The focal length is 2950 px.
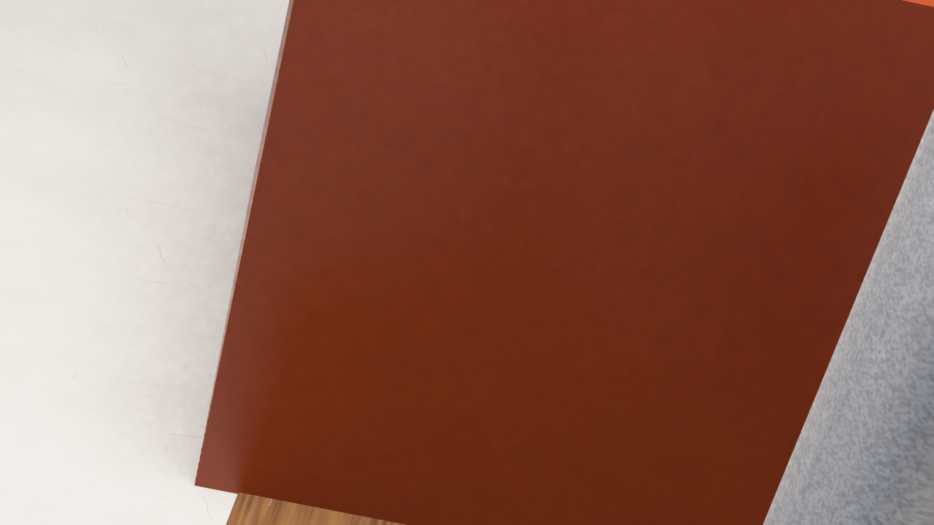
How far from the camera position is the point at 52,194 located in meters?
1.18

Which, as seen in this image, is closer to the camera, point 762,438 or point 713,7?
point 713,7

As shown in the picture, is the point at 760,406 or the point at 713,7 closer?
the point at 713,7

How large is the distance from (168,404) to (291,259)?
0.357 feet

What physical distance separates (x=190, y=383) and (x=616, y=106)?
21.4 centimetres

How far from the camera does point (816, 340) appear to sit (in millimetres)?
971

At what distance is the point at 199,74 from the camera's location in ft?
4.33

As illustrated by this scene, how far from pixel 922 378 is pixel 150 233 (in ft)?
2.12

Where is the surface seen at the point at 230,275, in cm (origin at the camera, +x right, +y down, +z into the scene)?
(-9.2, 0.5, 114.4)

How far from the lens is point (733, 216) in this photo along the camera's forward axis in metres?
0.95

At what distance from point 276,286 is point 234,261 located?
0.20 metres

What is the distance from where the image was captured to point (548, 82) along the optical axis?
0.93 meters

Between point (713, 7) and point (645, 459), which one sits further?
point (645, 459)

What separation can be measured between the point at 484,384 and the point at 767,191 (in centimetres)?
11.5

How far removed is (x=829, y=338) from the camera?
97.0 cm

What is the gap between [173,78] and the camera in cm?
130.8

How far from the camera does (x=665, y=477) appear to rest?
0.99 meters

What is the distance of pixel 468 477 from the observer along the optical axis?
0.99 m

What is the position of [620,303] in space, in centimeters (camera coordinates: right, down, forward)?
(5.0, 1.4, 96.6)

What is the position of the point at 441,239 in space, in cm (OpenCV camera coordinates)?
(-0.8, -0.7, 95.6)

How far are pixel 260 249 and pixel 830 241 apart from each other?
185mm
